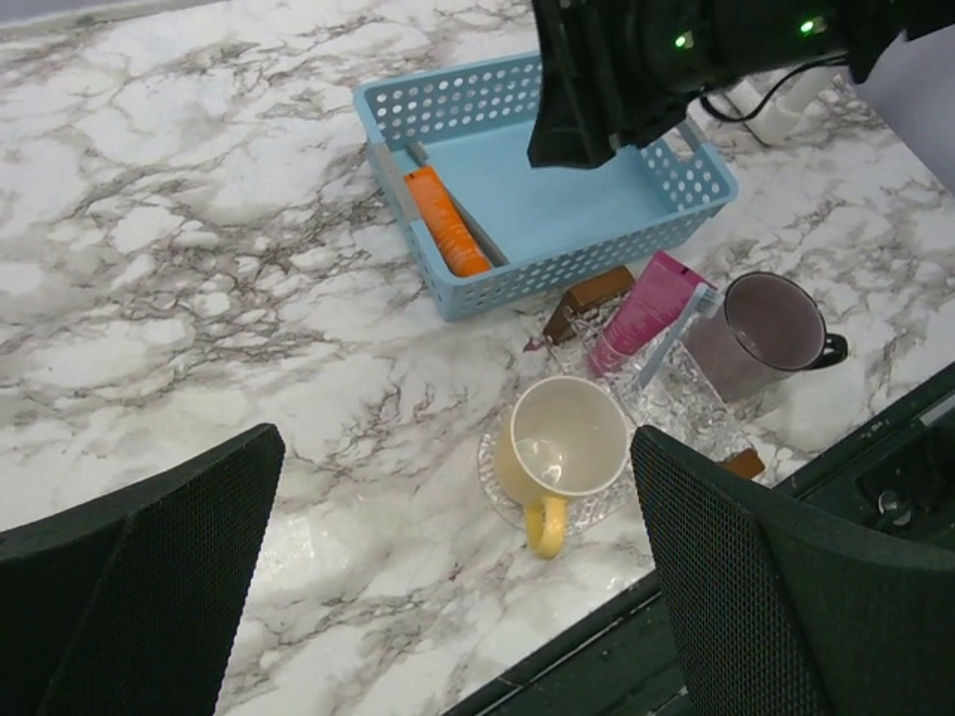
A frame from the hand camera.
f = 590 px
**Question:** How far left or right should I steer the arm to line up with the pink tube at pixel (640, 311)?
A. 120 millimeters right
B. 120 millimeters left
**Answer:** A

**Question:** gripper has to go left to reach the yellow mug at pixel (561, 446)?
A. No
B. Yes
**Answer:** A

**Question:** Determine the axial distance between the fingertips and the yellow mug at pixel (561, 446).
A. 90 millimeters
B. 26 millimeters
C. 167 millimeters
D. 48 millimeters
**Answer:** C

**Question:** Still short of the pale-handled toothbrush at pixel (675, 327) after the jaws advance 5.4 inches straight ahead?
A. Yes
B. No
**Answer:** A

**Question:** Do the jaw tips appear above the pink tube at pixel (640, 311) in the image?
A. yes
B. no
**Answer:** B

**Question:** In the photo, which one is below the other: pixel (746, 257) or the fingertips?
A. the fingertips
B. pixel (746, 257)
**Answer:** A

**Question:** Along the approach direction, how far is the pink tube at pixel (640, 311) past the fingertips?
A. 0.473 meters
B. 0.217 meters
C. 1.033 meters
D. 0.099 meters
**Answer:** B

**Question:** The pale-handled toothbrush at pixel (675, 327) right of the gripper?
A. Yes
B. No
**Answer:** A

